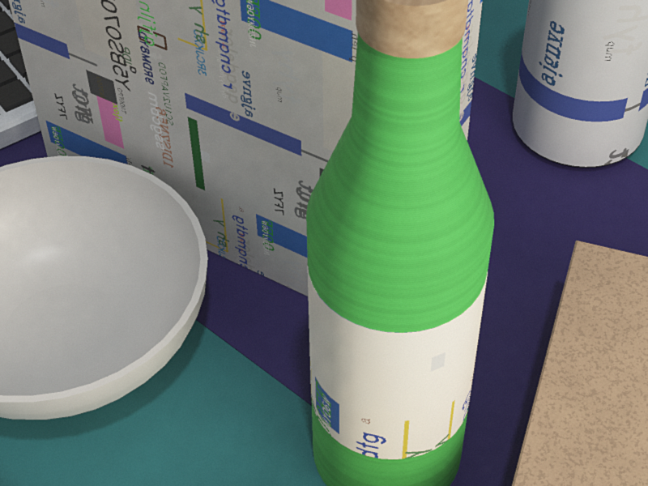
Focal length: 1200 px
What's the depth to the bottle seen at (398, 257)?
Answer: 35.9 cm
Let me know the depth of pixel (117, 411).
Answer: 50.1 cm
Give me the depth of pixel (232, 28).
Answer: 44.7 cm
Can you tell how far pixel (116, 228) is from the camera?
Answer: 54.5 cm
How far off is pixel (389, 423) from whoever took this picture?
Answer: 41.9 cm
